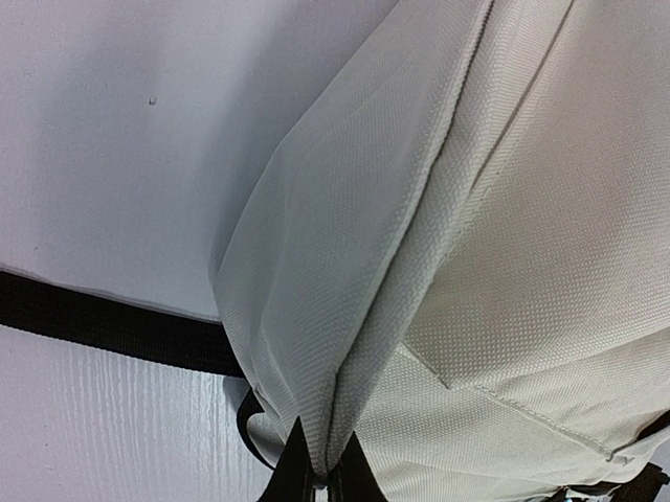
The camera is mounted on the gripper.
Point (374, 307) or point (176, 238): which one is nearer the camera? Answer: point (374, 307)
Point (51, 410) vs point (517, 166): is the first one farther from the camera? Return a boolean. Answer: True
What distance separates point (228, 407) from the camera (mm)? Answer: 175
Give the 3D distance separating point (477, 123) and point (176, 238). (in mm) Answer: 139
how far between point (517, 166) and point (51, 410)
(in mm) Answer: 229
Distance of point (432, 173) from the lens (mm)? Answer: 69
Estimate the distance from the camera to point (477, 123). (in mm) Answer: 69
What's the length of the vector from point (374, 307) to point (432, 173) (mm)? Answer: 30
